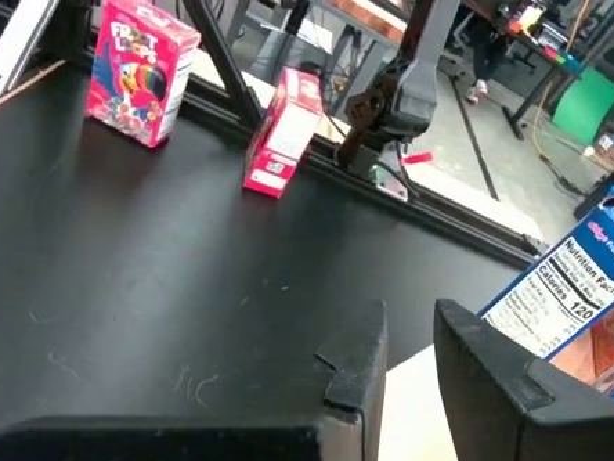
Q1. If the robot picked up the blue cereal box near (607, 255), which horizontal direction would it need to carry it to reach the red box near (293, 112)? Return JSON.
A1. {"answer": "left"}

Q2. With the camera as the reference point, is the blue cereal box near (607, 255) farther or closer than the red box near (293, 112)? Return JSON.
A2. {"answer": "closer"}

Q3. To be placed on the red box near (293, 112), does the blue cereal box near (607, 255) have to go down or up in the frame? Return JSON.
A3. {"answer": "up"}

